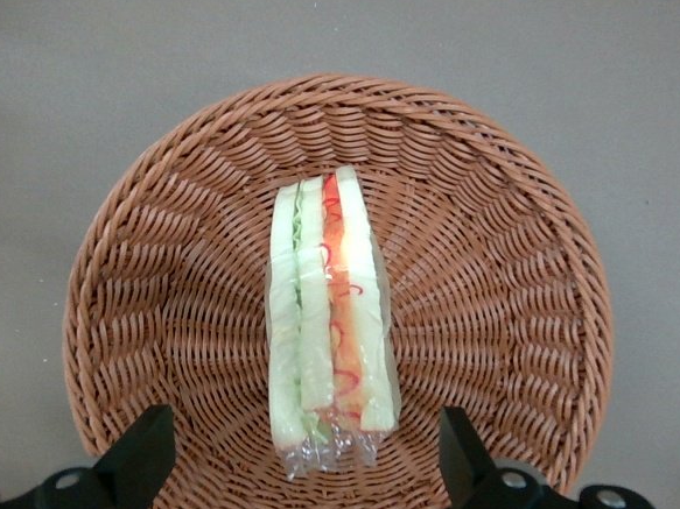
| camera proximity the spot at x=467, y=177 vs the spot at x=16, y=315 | spot at x=467, y=177 |
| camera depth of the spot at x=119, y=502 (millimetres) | 111 |
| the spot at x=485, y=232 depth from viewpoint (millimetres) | 272 |
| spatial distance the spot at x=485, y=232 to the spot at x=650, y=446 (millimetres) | 190 |
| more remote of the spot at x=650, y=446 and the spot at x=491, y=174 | spot at x=650, y=446 |
